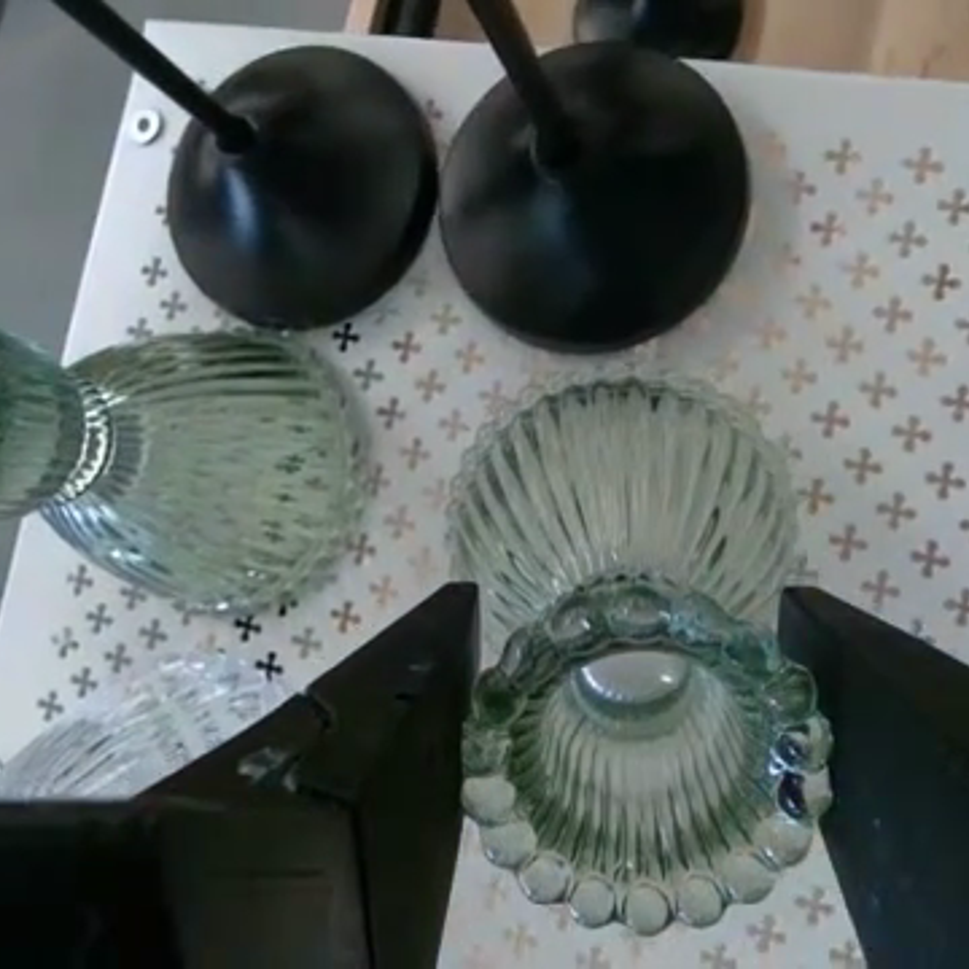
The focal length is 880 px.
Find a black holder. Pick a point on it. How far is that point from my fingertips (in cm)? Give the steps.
Where the fingertips would meet: at (636, 645), depth ~ 11.0 cm
Black holder: at (300, 189), depth ~ 17.5 cm
Ahead = object depth - fingertip depth = 17.5 - 11.0 = 6.5 cm
Right of the fingertips ~ -6.1 cm
Down from the fingertips ~ -8.0 cm
Total distance = sqrt(ahead**2 + right**2 + down**2) = sqrt(6.5**2 + (-6.1)**2 + (-8.0)**2) = 12.0 cm
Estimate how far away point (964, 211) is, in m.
0.157
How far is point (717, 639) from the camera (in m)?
0.092
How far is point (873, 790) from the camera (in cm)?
8.1
